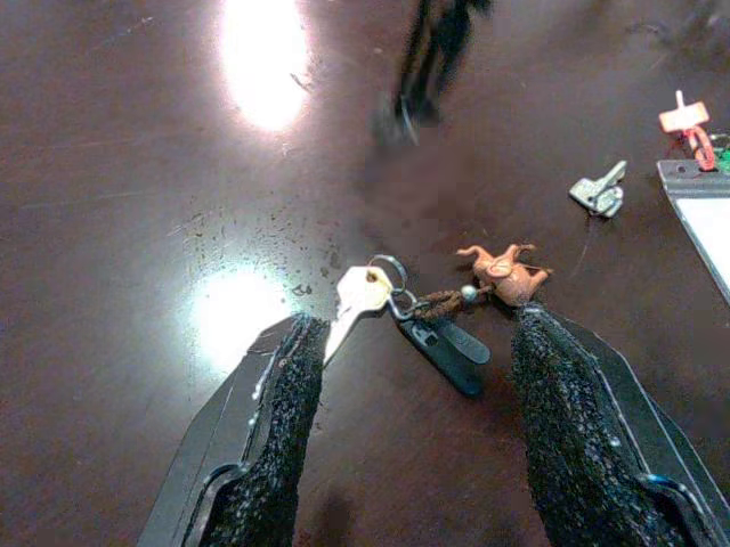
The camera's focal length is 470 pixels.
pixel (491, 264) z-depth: 18.6 centimeters
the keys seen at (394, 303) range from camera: 18.6 centimeters
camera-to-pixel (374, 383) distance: 16.8 centimeters
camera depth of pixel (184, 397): 15.6 centimeters
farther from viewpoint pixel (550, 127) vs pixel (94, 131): pixel (550, 127)
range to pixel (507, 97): 27.4 centimeters
